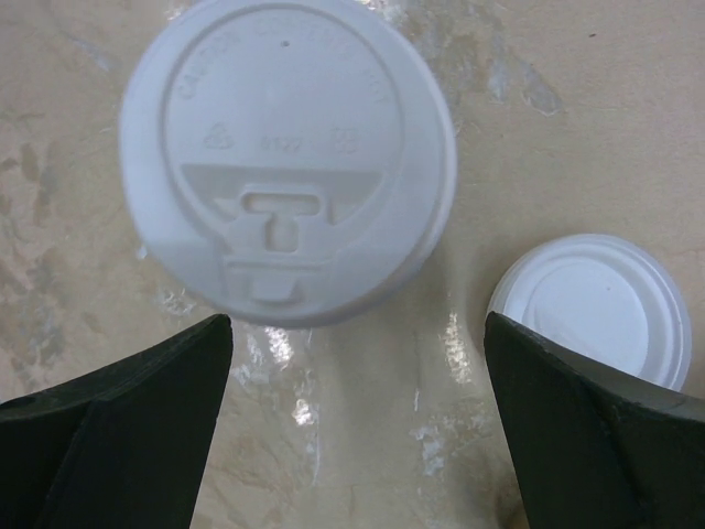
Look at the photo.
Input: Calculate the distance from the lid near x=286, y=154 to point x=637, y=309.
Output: ~19.3 centimetres
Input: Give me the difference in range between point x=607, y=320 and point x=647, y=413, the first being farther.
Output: ~14.7 centimetres
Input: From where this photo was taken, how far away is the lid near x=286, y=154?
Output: ~10.5 centimetres
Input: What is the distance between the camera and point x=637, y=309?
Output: ~21.1 centimetres
